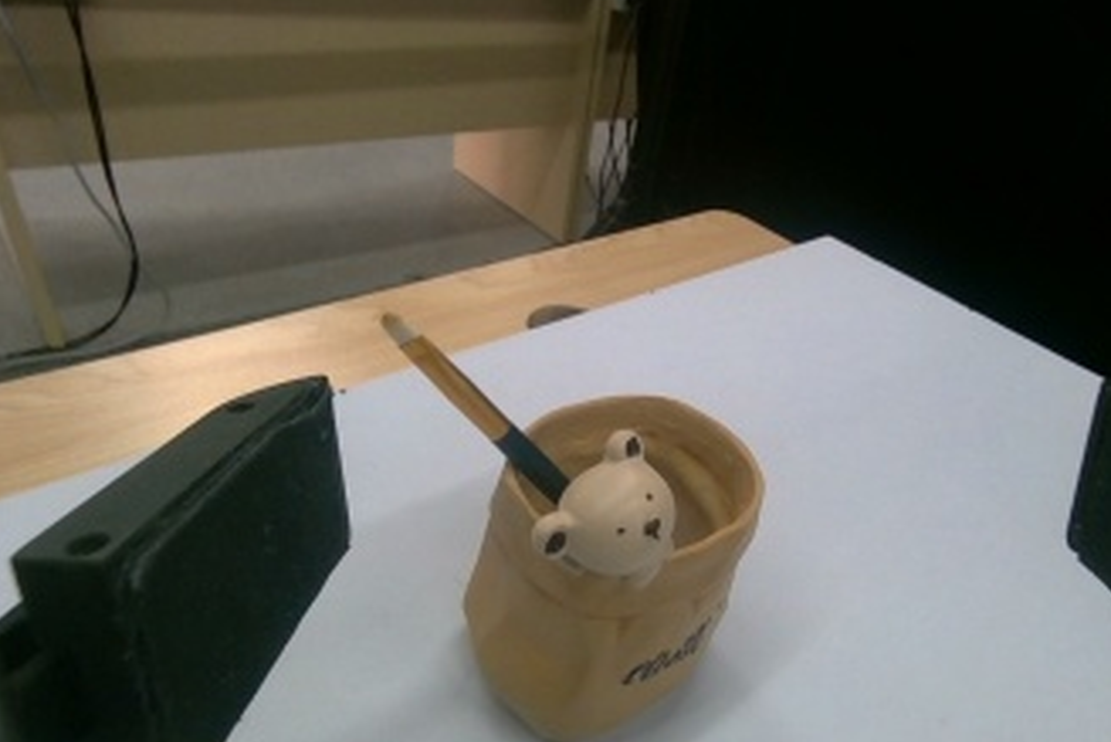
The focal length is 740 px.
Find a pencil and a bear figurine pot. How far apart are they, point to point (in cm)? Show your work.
Pencil: pixel (479, 408), depth: about 18.7 cm
Bear figurine pot: pixel (591, 625), depth: about 19.1 cm
Gap across the image: about 6.3 cm
Depth gap = 19.1 - 18.7 = 0.4 cm
Distance = sqrt(gap across the image^2 + depth gap^2) = sqrt(6.3^2 + 0.4^2) = 6.3 cm
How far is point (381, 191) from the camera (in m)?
2.145
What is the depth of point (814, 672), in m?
0.257
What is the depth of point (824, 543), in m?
0.309
